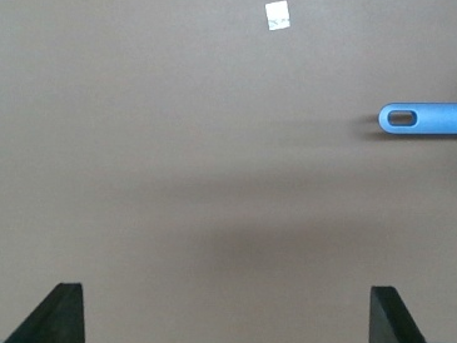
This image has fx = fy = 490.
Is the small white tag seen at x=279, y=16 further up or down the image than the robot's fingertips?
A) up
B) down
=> A) up
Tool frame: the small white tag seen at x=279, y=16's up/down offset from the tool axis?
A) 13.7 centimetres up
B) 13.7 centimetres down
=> A) 13.7 centimetres up
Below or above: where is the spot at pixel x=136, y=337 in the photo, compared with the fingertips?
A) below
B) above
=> A) below
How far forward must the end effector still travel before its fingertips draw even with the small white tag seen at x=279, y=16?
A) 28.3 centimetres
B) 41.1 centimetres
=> B) 41.1 centimetres
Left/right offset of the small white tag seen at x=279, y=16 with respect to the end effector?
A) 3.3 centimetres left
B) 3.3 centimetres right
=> B) 3.3 centimetres right
